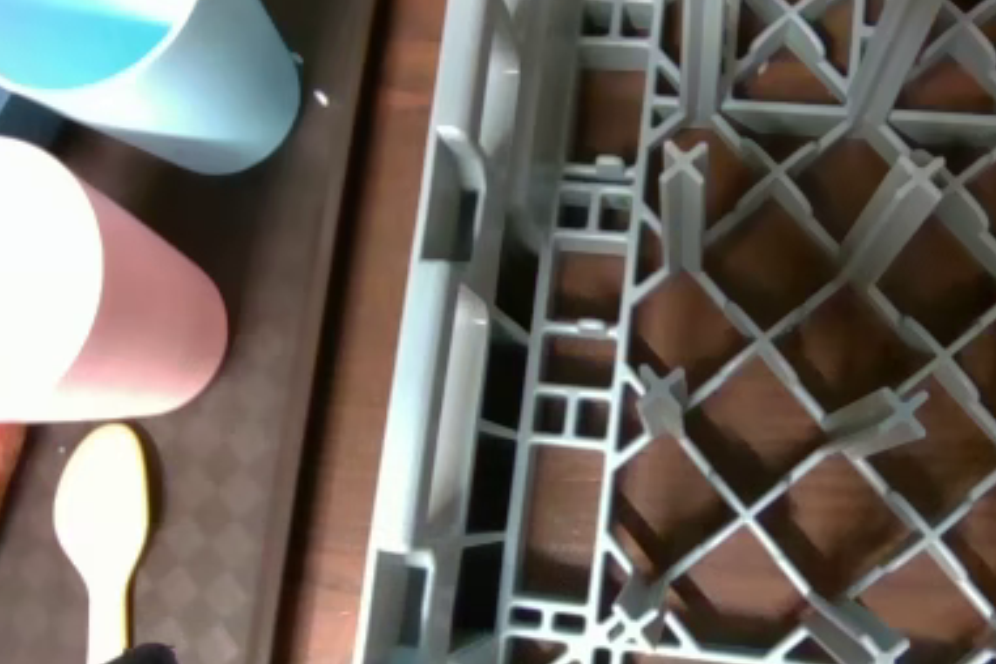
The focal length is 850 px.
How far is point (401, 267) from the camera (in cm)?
29.7
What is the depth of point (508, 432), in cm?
26.6
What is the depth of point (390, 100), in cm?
30.5
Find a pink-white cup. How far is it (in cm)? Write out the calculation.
Position in the image: (24, 312)
Opposite edges: (25, 145), (35, 422)
Span in pixels = √((35 − 25)² + (422 − 145)²) = 277 px
Actual span ≈ 7.3 cm
Depth = focal length × actual span ÷ span in pixels = 850 × 7.3 ÷ 277 = 22.4 cm
